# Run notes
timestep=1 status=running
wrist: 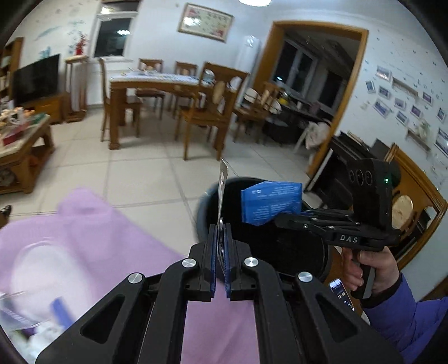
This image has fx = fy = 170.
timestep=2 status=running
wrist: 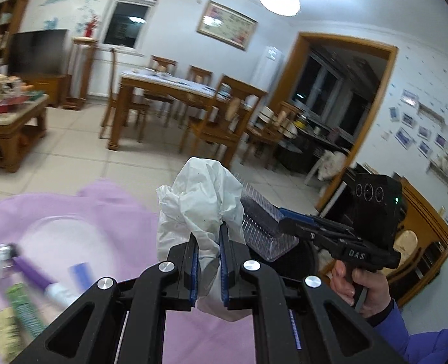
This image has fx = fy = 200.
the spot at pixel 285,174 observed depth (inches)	122.4
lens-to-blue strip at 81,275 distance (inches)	7.4
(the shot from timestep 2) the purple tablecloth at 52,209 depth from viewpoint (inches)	9.1
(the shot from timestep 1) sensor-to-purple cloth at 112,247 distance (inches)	7.3
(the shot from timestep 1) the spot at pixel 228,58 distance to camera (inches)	108.4
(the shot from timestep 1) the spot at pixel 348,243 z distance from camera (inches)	5.4
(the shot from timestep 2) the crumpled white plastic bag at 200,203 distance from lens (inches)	4.5
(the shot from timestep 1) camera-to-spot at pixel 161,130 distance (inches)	86.6
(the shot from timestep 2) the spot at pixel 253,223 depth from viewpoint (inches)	8.5
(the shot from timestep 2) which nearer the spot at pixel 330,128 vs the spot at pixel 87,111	spot at pixel 87,111
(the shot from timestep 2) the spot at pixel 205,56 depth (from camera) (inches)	114.3
